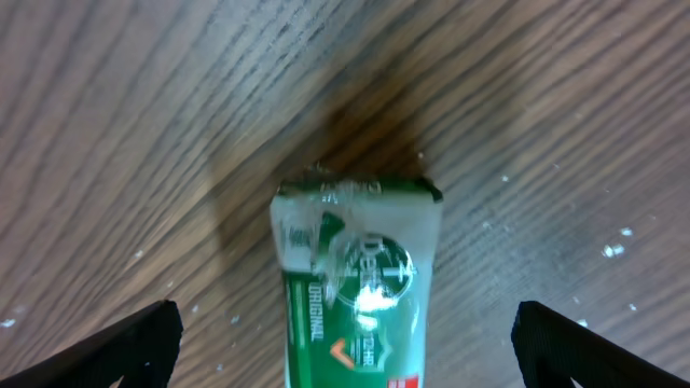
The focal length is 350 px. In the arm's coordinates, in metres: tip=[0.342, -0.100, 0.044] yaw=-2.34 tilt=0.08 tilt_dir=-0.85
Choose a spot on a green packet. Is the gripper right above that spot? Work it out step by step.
Green packet: pixel (356, 226)
Spot straight below the gripper: (341, 275)
Offset right in the picture ≈ 0.005 m
Offset up in the picture ≈ 0.017 m
Picture right, in the arm's axes = (cos(yaw), sin(yaw)) = (cos(-2.34), sin(-2.34)) = (-0.696, -0.718)
Picture up, in the arm's axes = (-sin(yaw), cos(yaw)) = (0.718, -0.696)
Move = offset right · picture right + offset up · picture up = 0.005 · (-0.696, -0.718) + 0.017 · (0.718, -0.696) = (0.009, -0.015) m
Target = tip + move = (0.342, -0.100) + (0.009, -0.015) = (0.351, -0.115) m
Length of the move = √(0.009² + (-0.015)²) = 0.017 m
Lined up (within 0.02 m)? 0.017 < 0.02, so yes
